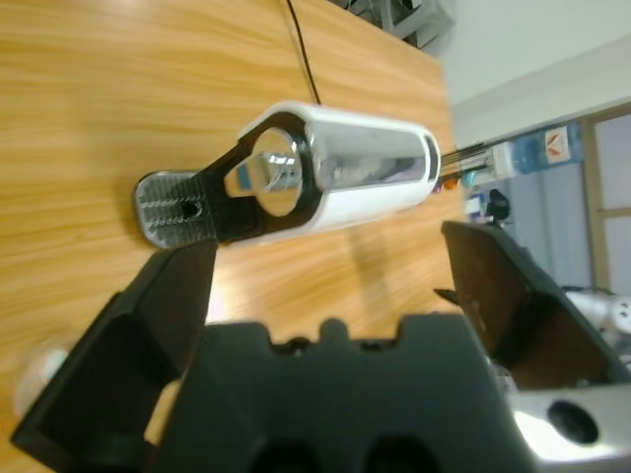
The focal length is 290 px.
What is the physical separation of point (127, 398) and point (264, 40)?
1.693 feet

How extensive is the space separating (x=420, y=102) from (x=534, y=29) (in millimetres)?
1353

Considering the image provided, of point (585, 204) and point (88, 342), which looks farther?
point (585, 204)

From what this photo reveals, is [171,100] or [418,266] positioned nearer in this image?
[171,100]

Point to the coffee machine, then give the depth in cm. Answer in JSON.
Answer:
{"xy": [324, 183], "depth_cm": 21.3}

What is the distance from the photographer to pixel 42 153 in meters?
0.258

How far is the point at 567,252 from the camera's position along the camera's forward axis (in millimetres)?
2088

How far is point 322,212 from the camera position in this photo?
8.91 inches

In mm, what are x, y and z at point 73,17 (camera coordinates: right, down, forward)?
(-247, -237, 276)

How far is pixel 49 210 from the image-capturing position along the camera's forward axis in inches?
10.26

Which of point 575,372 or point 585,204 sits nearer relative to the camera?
point 575,372

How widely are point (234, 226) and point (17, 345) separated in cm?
21.0

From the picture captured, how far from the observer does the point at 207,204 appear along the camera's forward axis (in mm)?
338

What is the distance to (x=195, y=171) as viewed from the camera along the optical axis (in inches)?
13.03

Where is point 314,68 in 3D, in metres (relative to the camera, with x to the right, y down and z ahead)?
(-0.014, -0.329, 0.513)

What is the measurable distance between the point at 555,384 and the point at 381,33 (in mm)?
822

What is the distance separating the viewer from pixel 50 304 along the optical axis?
0.846 ft

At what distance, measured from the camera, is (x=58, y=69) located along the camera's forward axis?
10.52 inches
